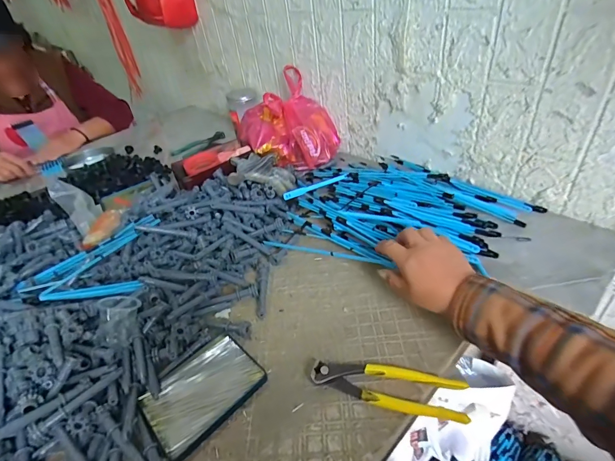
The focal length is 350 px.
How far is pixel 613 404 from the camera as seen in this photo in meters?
0.258

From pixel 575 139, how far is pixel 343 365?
1.492 feet

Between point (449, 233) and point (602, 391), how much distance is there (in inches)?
11.08

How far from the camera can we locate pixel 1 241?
58.5 cm

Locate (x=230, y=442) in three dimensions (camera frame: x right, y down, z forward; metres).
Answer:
(-0.081, 0.224, 0.364)

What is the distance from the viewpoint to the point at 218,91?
1.101 metres

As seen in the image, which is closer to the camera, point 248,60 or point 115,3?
point 248,60

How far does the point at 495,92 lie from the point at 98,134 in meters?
1.139

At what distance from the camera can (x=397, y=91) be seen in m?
0.651

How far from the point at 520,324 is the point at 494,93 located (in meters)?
0.385

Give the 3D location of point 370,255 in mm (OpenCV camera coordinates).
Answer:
(96, 38, 530)

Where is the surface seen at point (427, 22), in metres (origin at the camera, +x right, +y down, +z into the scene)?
(0.193, -0.336, 0.557)

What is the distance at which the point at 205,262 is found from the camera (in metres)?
0.547

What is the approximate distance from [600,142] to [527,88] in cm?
12.3

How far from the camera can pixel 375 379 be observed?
398mm

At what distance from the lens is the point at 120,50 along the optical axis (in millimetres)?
1424

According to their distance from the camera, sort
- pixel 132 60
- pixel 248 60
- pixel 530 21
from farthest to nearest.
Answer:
1. pixel 132 60
2. pixel 248 60
3. pixel 530 21

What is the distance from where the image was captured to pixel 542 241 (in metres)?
0.521

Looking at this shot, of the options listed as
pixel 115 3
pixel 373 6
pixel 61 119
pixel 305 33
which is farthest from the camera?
pixel 115 3

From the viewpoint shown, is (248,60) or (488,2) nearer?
(488,2)

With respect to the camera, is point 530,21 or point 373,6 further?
point 373,6

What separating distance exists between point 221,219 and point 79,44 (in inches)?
80.66

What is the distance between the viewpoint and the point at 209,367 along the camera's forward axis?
0.441 m
